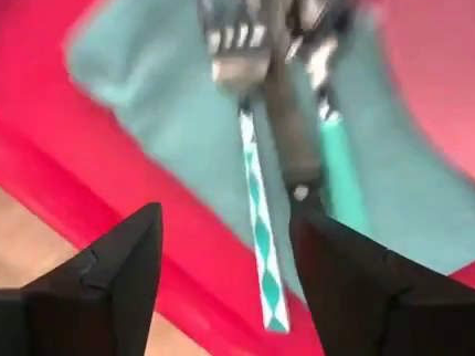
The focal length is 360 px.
**Question:** alignment move for the teal-and-white handle seen at 268,271?
**Answer:** It needs 3 centimeters right and 7 centimeters down.

**Question:** Along the gripper's axis, how far is the teal-and-white handle seen at 268,271 ahead of the jaws?
**Answer:** About 7 centimeters along the axis.

